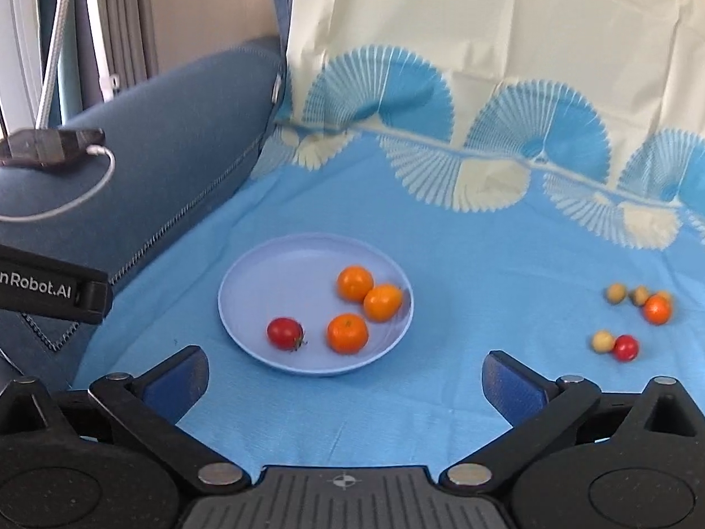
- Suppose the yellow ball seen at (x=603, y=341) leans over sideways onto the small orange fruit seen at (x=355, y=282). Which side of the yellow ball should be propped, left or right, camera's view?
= left
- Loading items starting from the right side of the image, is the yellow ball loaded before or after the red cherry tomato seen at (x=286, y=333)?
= before
